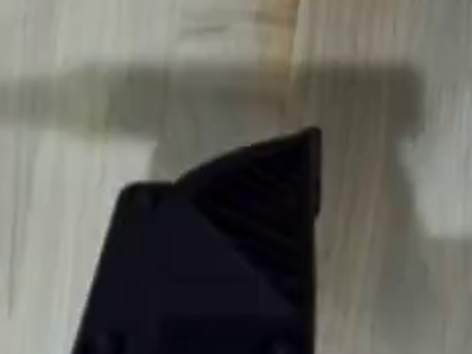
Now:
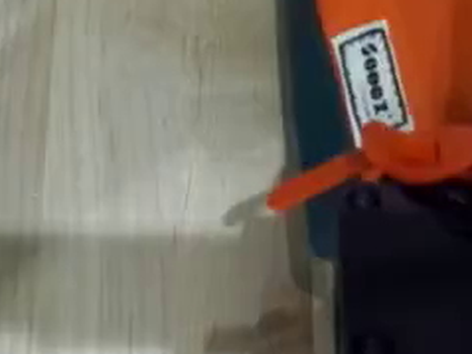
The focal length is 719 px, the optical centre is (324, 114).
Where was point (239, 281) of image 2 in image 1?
out of view
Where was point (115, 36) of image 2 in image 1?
out of view
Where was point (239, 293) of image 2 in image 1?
out of view
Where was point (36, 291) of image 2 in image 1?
out of view
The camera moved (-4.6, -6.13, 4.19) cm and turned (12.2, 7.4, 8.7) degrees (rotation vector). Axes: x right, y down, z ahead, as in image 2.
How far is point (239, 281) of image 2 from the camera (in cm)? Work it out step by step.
Match in image 1: out of view, so can't triangulate
Depth: about 24.6 cm
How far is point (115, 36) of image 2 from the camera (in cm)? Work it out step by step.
Match in image 1: out of view, so can't triangulate
Depth: about 25.8 cm
